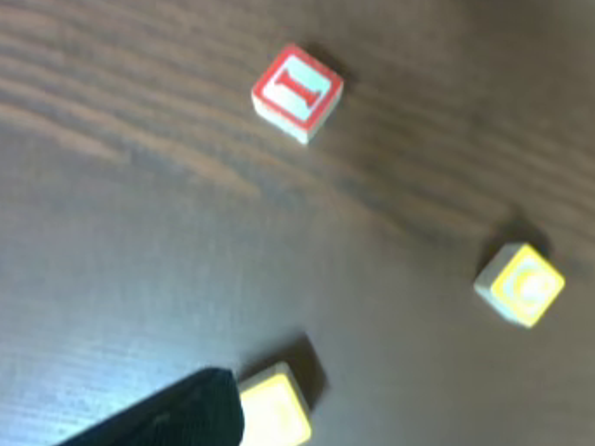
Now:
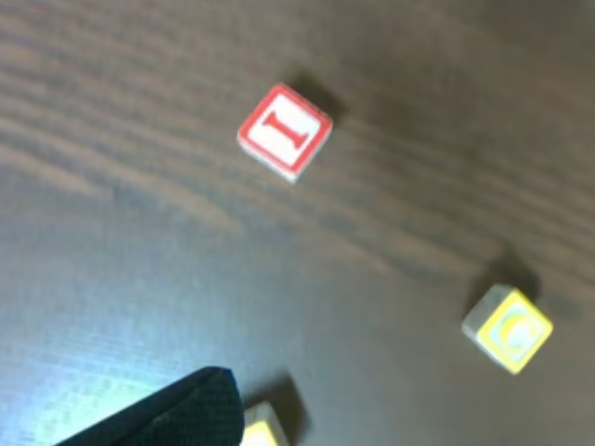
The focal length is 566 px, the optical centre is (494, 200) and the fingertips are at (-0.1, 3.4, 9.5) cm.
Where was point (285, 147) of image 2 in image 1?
[298, 104]
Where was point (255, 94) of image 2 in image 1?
[267, 58]
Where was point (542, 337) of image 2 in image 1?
[554, 291]
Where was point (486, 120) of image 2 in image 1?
[489, 84]
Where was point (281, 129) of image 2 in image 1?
[294, 87]
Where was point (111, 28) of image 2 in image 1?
out of view
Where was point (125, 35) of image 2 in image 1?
[140, 5]
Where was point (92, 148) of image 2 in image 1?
[109, 114]
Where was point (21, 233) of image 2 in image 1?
[41, 198]
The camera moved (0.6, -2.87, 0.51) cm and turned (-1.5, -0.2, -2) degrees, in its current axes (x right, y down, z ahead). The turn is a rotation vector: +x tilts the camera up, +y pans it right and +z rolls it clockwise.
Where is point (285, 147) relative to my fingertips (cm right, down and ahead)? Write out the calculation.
Match in image 1: (298, 104)
Lens distortion: small
Corrected for the turn = (298, 104) rotated by (1.5, 0.2, 2) degrees = (303, 82)
Parallax in y = 82 - 147 = -65 px
Pixels from centre = 82 - 200 = -118 px
Depth = (focal length * move down - pixels from centre * move ahead) / parallax = (566 * (-2.87) - (-118) * 0.51) / (-65) = (-1624.42 - (-60.18)) / (-65) = -1564.24 / (-65) = 24.1 cm
Right of the camera = (x - centre x) * depth / focal length = (285 - 494) * 24.1 / 566 = -8.9 cm
Down from the camera = (y - centre y) * depth / focal length = (147 - 200) * 24.1 / 566 = -2.3 cm
From the fingertips = (right, down, depth) - fingertips = (-8.9, -2.3, 24.1) - (-0.1, 3.4, 9.5) = (-8.8, -5.7, 14.6) cm
Between the fingers? no
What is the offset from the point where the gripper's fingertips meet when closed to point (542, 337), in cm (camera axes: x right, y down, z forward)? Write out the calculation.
Match in image 1: (554, 291)
Lens distortion: small
Corrected for the turn = (554, 291) rotated by (1.5, 0.2, 2) degrees = (553, 278)
Parallax in y = 278 - 337 = -59 px
Pixels from centre = 278 - 200 = 78 px
Depth = (focal length * move down - pixels from centre * move ahead) / parallax = (566 * (-2.87) - 78 * 0.51) / (-59) = (-1624.42 - 39.78) / (-59) = -1664.2 / (-59) = 28.2 cm
Right of the camera = (x - centre x) * depth / focal length = (542 - 494) * 28.2 / 566 = 2.4 cm
Down from the camera = (y - centre y) * depth / focal length = (337 - 200) * 28.2 / 566 = 6.8 cm
From the fingertips = (right, down, depth) - fingertips = (2.4, 6.8, 28.2) - (-0.1, 3.4, 9.5) = (2.5, 3.4, 18.7) cm
Between the fingers? no
